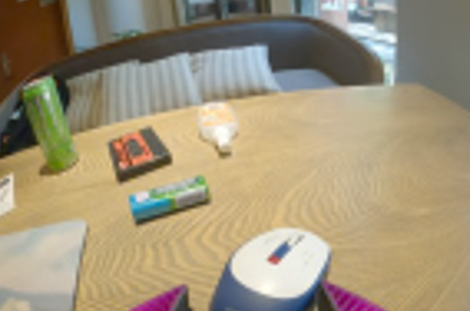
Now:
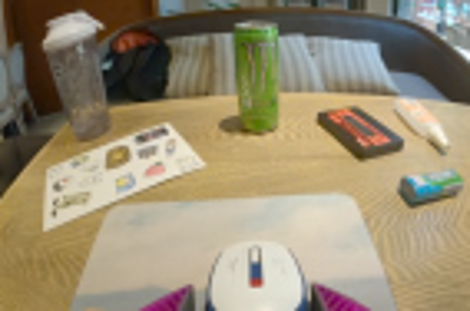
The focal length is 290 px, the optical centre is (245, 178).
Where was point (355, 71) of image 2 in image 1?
[234, 78]
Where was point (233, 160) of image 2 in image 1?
[30, 200]
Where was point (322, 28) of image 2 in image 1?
[208, 41]
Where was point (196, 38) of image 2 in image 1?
[90, 75]
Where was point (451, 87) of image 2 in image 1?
[344, 73]
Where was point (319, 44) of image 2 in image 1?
[203, 59]
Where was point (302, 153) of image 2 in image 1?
[77, 186]
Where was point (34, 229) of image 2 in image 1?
out of view
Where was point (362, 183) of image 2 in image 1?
[106, 207]
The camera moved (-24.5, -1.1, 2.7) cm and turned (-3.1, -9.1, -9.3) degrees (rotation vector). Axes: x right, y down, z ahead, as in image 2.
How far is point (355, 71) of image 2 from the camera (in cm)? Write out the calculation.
Same point in image 1: (234, 78)
Lens distortion: too large to triangulate
Depth ~ 104.6 cm
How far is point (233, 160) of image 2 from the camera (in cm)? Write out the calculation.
Same point in image 1: (30, 200)
Lens distortion: too large to triangulate
Depth ~ 35.9 cm
